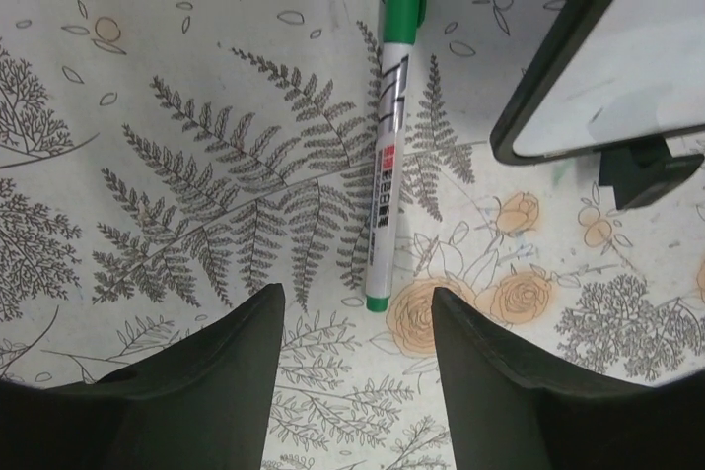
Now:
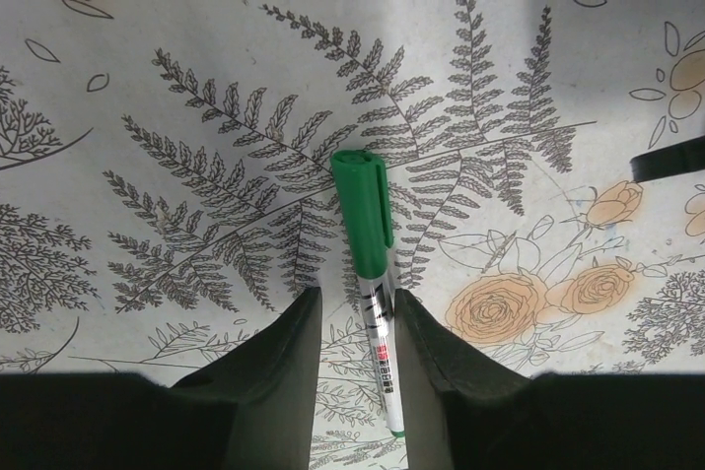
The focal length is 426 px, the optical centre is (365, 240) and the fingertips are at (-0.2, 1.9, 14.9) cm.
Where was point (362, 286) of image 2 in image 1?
[309, 285]
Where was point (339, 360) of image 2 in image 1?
[291, 365]
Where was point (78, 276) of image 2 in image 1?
[65, 264]
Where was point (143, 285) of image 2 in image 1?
[119, 275]
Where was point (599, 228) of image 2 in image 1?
[510, 235]
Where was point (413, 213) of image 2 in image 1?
[349, 215]
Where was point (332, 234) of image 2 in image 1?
[283, 232]
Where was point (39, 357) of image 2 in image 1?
[14, 349]
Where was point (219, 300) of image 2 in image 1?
[184, 293]
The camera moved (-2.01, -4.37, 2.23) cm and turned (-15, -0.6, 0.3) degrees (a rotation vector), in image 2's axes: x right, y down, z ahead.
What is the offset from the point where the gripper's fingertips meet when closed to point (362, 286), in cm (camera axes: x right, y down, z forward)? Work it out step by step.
In image 1: (309, 285)
Lens distortion: small
Corrected for the turn = (309, 285) rotated by (15, 0.6, -0.3) degrees = (313, 173)
Disparity in y = 173 − 286 = -113 px
Pixels from centre = 173 − 240 = -67 px
Depth = (focal length × move down − pixels from centre × move ahead) / disparity = (426 × (-4.37) − (-67) × 2.23) / (-113) = (-1861.62 − (-149.41)) / (-113) = -1712.21 / (-113) = 15.2 cm
Right of the camera = (x − centre x) × depth / focal length = (362 − 365) × 15.2 / 426 = -0.1 cm
Down from the camera = (y − centre y) × depth / focal length = (286 − 240) × 15.2 / 426 = 1.6 cm
From the fingertips = (right, down, depth) − fingertips = (-0.1, 1.6, 15.2) − (-0.2, 1.9, 14.9) = (0.1, -0.3, 0.3) cm
Would the fingertips close on that exact spot? yes
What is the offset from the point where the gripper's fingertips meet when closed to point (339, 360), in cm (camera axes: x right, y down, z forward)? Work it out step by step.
In image 1: (291, 365)
Lens distortion: small
Corrected for the turn = (291, 365) rotated by (15, 0.6, -0.3) degrees = (299, 250)
Disparity in y = 250 − 360 = -110 px
Pixels from centre = 250 − 240 = 10 px
Depth = (focal length × move down − pixels from centre × move ahead) / disparity = (426 × (-4.37) − 10 × 2.23) / (-110) = (-1861.62 − 22.3) / (-110) = -1883.92 / (-110) = 17.1 cm
Right of the camera = (x − centre x) × depth / focal length = (339 − 365) × 17.1 / 426 = -1.0 cm
Down from the camera = (y − centre y) × depth / focal length = (360 − 240) × 17.1 / 426 = 4.8 cm
From the fingertips = (right, down, depth) − fingertips = (-1.0, 4.8, 17.1) − (-0.2, 1.9, 14.9) = (-0.8, 2.9, 2.2) cm
Would the fingertips close on that exact spot? no
